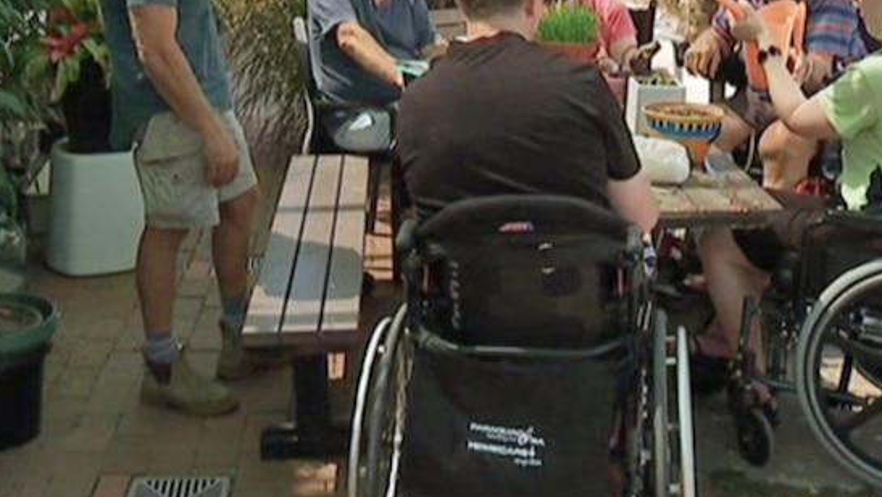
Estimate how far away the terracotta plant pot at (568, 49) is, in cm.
323.4
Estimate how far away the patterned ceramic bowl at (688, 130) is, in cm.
285.2
